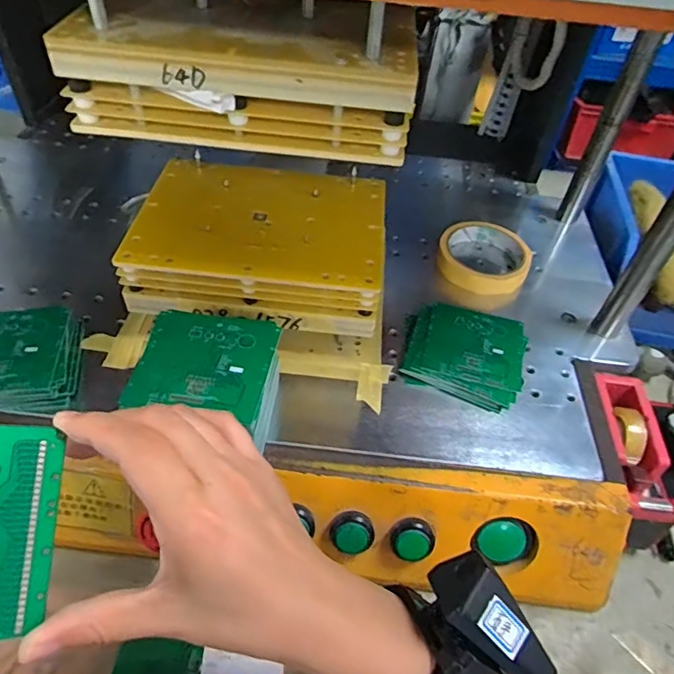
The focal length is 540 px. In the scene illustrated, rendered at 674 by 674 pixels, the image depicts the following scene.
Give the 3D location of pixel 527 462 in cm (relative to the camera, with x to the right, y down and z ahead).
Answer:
(14.0, 9.3, 39.4)

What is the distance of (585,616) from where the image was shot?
1.311ft

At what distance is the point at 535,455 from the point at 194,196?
1.118 feet

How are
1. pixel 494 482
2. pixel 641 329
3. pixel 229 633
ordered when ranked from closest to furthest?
pixel 229 633 → pixel 494 482 → pixel 641 329

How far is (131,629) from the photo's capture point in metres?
0.218

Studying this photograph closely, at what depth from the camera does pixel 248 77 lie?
286 mm

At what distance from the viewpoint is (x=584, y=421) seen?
1.390 feet

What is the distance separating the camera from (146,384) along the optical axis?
0.335 m

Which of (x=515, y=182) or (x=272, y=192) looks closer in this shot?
(x=272, y=192)

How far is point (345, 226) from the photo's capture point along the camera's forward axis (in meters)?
0.432

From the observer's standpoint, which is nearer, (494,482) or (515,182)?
(494,482)

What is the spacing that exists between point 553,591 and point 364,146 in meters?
0.345

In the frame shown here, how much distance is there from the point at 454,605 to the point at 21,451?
20.0 cm

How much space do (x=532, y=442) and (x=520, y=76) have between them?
487mm

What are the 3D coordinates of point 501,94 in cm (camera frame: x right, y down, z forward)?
(21.5, -31.6, 69.6)

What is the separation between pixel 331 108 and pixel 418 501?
10.42 inches

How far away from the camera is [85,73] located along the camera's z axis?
29.2 centimetres

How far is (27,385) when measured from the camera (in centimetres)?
38.8

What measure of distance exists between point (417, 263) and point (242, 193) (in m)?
0.191

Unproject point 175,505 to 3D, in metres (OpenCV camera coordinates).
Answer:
(-0.065, 0.067, 0.214)

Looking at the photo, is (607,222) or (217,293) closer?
(217,293)

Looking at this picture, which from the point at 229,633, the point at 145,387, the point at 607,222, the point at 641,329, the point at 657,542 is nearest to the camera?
the point at 229,633

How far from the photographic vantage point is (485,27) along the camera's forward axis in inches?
31.63
